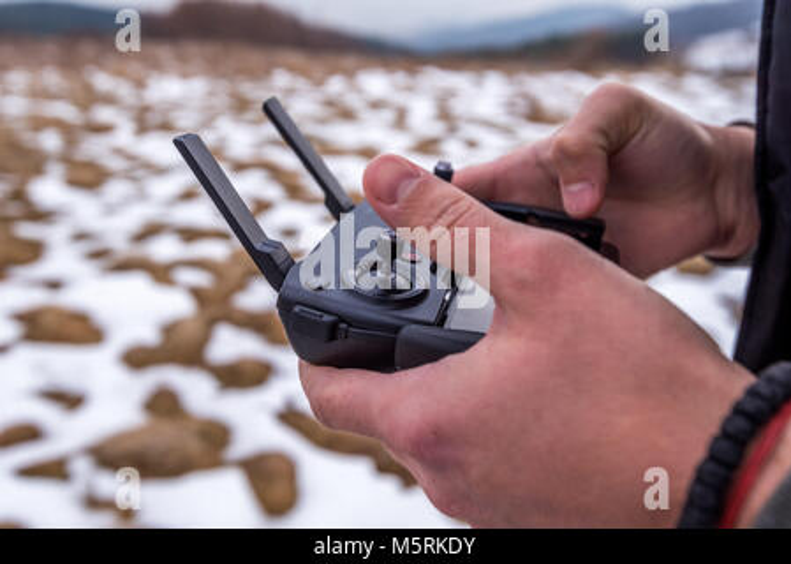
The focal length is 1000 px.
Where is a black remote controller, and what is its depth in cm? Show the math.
Location: (369, 275)
Opposite edges: (175, 141), (488, 318)
Apparent size = √((488 − 175)² + (318 − 141)²) = 360 px
True size ≈ 12.5 cm
Distance from the camera = focal length × true size / apparent size = 1000 × 12.5 / 360 = 34.7 cm
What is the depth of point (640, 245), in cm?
48.9
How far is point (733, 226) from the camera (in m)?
0.50
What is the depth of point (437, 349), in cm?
32.6
